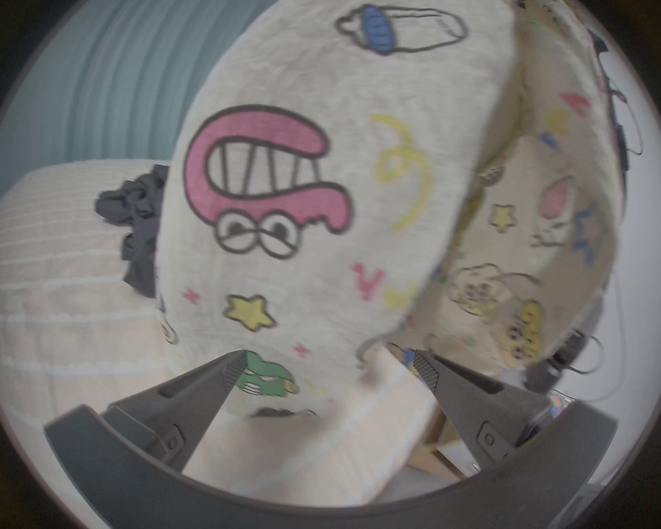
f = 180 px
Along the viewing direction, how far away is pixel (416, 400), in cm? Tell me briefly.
Looking through the camera, pixel (416, 400) is about 23.2 cm away.

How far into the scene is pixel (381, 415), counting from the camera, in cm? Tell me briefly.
From the lens, pixel (381, 415) is about 20.0 cm away.

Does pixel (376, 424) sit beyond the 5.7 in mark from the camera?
Yes

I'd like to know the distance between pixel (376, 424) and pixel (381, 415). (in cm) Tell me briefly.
The Euclidean distance from pixel (376, 424) to pixel (381, 415) measures 1.6 cm.

